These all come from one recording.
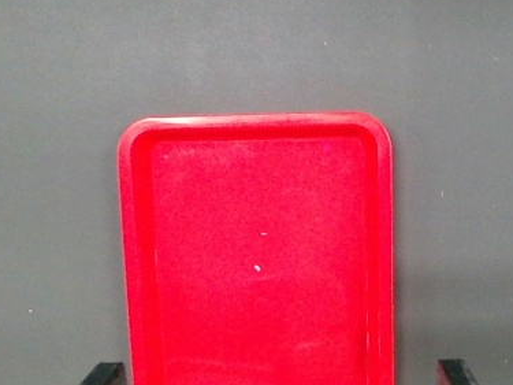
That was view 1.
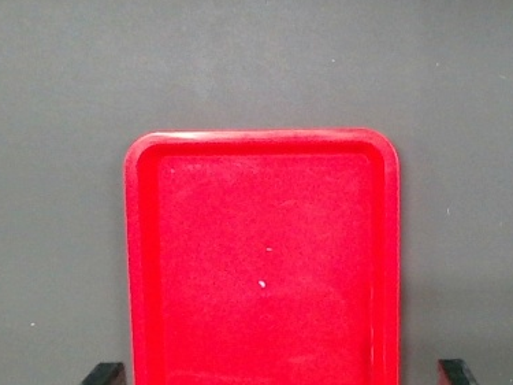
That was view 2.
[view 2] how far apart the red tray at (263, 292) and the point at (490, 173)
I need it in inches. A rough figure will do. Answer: 10 in.
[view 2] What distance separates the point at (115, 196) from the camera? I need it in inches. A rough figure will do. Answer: 22 in.
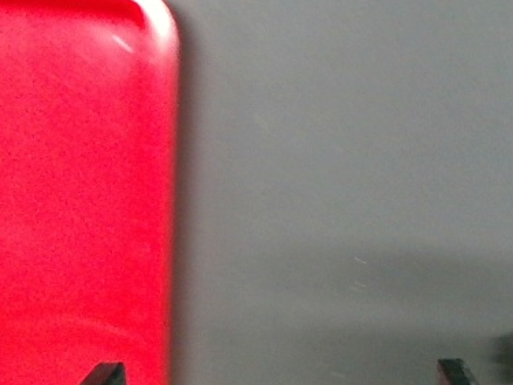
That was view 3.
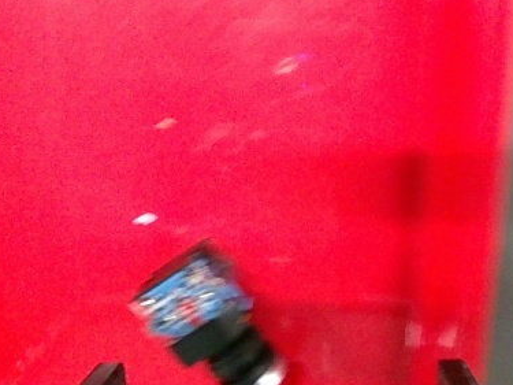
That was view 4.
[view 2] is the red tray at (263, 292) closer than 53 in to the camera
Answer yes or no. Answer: Yes.
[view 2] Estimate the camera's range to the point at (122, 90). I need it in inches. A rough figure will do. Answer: 22 in.
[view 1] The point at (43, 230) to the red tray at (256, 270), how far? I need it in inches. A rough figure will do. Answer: 9 in.
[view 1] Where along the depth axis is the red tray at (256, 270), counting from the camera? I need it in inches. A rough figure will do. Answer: 22 in.
